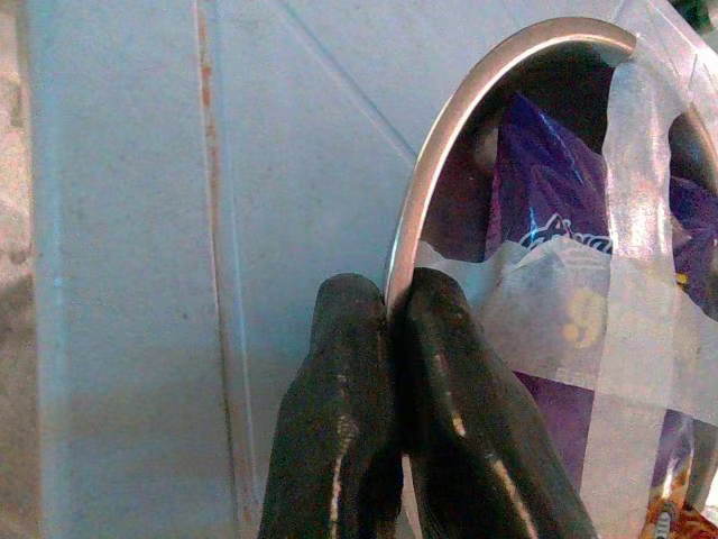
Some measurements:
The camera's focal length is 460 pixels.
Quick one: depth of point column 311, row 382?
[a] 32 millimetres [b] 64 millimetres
[b]
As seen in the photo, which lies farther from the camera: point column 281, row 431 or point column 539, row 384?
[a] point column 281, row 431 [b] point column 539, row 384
[b]
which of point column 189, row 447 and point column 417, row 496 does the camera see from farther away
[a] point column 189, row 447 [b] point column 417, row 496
[a]
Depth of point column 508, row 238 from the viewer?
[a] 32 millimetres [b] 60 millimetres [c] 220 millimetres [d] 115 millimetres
[d]
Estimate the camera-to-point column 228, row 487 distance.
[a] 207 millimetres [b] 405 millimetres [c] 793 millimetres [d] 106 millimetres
[d]
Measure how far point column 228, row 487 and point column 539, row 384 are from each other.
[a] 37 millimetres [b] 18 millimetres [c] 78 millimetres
[c]
